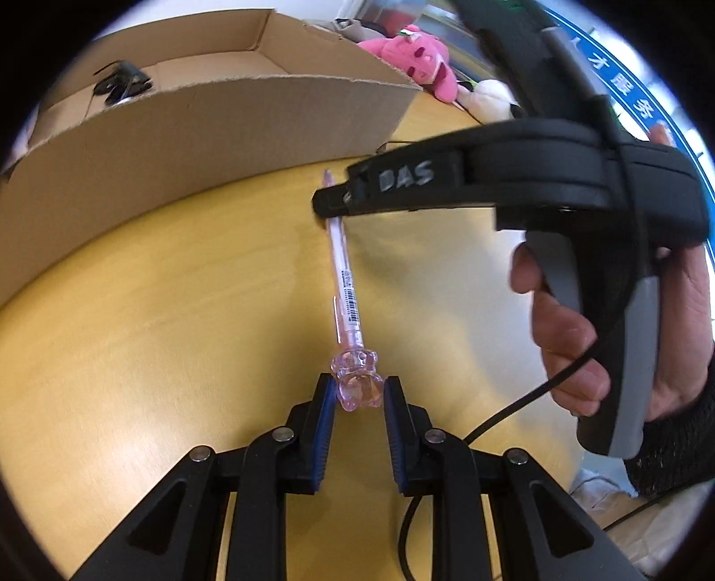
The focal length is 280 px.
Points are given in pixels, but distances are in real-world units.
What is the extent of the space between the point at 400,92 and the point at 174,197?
18.3 cm

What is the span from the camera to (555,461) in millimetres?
174

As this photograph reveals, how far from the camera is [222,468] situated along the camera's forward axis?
63mm

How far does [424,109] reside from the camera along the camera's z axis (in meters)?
0.37

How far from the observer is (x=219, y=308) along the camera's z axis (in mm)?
127

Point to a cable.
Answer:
(509, 409)

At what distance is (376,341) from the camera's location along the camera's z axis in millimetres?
156

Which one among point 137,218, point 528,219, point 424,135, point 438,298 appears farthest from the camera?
point 424,135

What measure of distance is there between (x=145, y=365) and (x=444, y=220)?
0.25 metres

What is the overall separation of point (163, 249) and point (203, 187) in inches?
2.15

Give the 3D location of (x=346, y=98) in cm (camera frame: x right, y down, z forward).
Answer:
(-0.8, -14.3, 14.6)

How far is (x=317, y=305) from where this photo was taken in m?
0.15

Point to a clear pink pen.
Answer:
[345,286]

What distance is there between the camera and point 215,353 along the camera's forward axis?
11.8cm

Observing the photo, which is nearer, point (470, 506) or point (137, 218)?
point (470, 506)

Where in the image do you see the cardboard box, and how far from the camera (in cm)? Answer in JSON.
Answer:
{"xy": [215, 148], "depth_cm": 12.7}

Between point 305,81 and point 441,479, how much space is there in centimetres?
19.2

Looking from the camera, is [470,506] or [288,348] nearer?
[470,506]

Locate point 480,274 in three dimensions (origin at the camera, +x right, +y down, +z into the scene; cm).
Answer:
(10.7, -3.1, 22.2)

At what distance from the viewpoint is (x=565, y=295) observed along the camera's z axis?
0.321 feet
